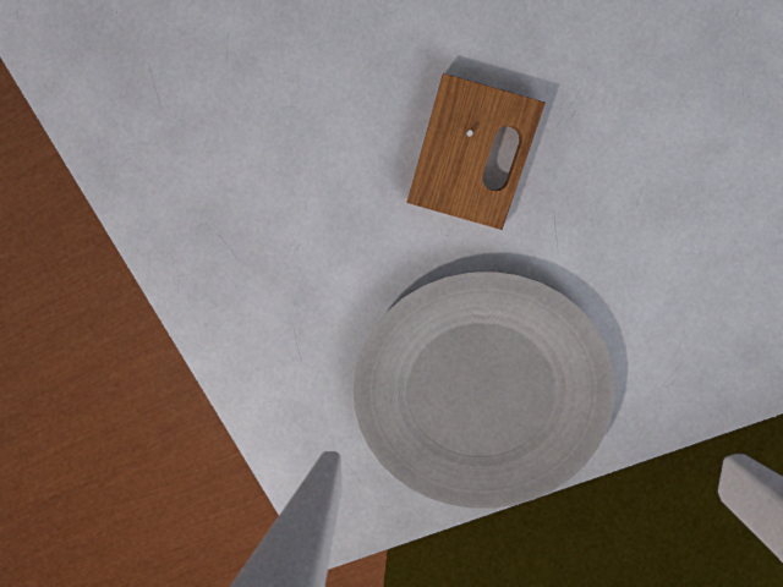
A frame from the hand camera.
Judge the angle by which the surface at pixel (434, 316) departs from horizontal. about 14°
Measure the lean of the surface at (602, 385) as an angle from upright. about 78°
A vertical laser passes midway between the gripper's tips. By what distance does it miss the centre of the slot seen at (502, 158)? about 9 cm
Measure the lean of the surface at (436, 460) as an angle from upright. about 73°
